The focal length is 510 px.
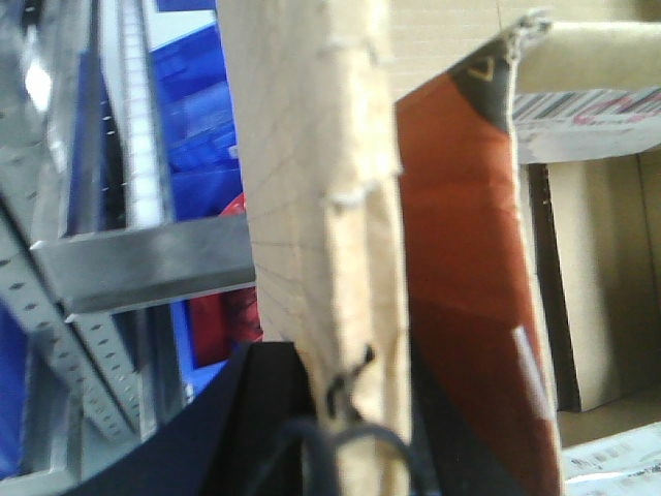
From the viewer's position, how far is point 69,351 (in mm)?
747

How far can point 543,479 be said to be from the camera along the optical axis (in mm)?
124

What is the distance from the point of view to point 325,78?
0.223 ft

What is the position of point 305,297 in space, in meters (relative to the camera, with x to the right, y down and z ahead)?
(-0.003, 0.013, 0.094)

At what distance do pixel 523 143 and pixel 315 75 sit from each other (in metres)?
0.184

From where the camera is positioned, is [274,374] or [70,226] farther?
[70,226]

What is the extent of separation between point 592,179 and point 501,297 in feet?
0.687

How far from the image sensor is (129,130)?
573 millimetres

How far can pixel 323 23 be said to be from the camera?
0.065 metres

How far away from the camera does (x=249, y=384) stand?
90 mm

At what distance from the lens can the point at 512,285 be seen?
0.425 ft

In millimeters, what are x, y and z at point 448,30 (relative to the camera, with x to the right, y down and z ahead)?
(67, -100, 263)

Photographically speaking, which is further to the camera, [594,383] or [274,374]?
[594,383]

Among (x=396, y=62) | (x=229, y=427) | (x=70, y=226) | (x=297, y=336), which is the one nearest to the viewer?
(x=229, y=427)

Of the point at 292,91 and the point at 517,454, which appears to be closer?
the point at 292,91

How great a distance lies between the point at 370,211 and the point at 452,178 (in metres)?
0.076

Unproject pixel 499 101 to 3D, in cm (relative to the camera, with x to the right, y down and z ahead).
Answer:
(4.7, -3.2, 13.4)

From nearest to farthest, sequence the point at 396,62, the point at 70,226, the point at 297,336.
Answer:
the point at 297,336, the point at 396,62, the point at 70,226

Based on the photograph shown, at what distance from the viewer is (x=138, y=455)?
0.069 meters

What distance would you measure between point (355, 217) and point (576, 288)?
0.879ft

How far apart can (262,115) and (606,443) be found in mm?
233

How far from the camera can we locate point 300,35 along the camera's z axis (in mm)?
75

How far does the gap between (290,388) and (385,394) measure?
21 millimetres
